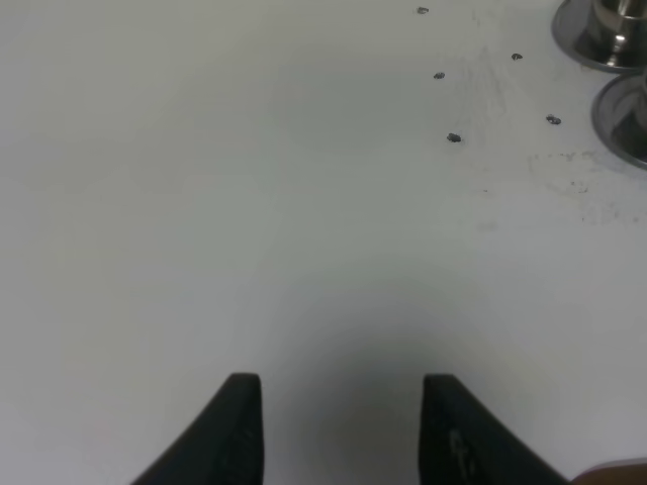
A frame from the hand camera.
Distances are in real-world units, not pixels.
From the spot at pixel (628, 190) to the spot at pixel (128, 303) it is 12.9 inches.
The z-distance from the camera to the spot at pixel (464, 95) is 17.8 inches.
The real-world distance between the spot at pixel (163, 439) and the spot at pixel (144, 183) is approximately 7.1 inches.
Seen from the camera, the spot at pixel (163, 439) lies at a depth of 13.4 inches.
